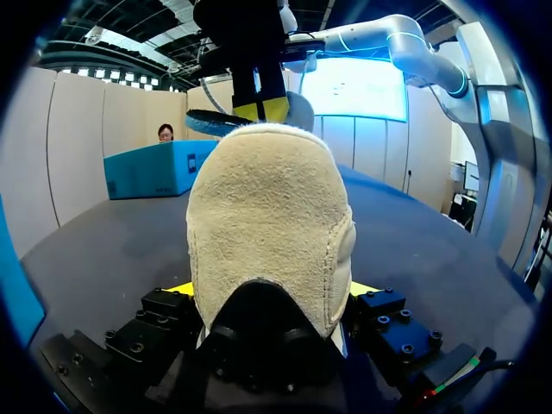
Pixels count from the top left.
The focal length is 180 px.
<question>Estimate, in the real 3D scene, the distance from the surface at x=327, y=140 to the surface at x=398, y=236. No need to be exact.</question>
<answer>2.10 meters</answer>
<question>Give me the range from the camera to the surface at x=271, y=166. No need to be exact.</question>
<answer>0.07 meters</answer>
<question>Depth order question: does the surface at x=154, y=94 come after the surface at x=212, y=175 going away from the camera? Return a boolean.</question>
<answer>true</answer>
<question>i need the depth for the surface at x=168, y=78
No need to be exact.</question>
<answer>3.05 meters</answer>
<question>Ranking the surface at x=398, y=236 and the surface at x=256, y=138 by distance from the camera, which comes out farther?</question>
<answer>the surface at x=398, y=236</answer>
<question>What's the depth of the surface at x=327, y=140 in this frame? No need to be exact.</question>
<answer>2.06 meters</answer>
